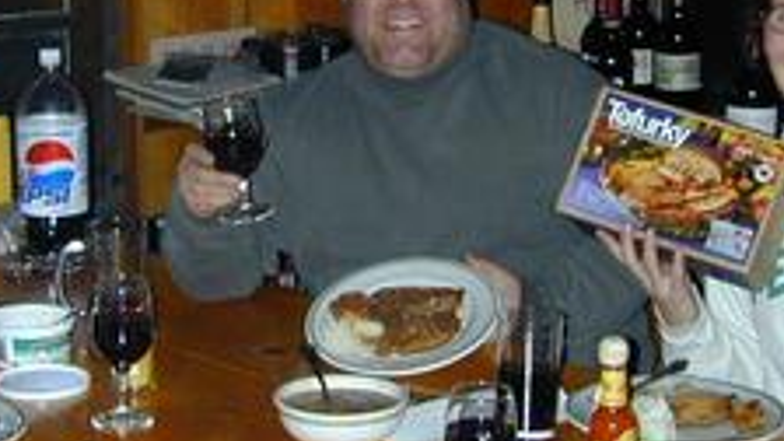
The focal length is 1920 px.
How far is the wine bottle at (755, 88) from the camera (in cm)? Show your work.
Opposite edges: (755, 52), (755, 130)
Actual size: about 14.6 cm
Size in pixels = 130 - 52 = 78 px
Depth = focal length * actual size / size in pixels = 1920 * 14.6 / 78 = 359.4 cm
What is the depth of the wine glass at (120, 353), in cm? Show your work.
Opposite edges: (122, 274), (122, 435)
Actual size: about 19.6 cm
Size in pixels = 435 - 274 = 161 px
Depth = focal length * actual size / size in pixels = 1920 * 19.6 / 161 = 233.7 cm
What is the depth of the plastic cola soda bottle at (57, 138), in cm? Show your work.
Opposite edges: (49, 45), (54, 253)
Actual size: about 34.5 cm
Size in pixels = sqrt((54 - 49)^2 + (253 - 45)^2) = 208 px
Depth = focal length * actual size / size in pixels = 1920 * 34.5 / 208 = 318.5 cm
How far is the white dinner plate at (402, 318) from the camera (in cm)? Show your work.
Opposite edges: (305, 342), (495, 291)
Actual size: about 26.6 cm
Size in pixels = sqrt((495 - 305)^2 + (342 - 291)^2) = 197 px
Depth = focal length * actual size / size in pixels = 1920 * 26.6 / 197 = 259.2 cm
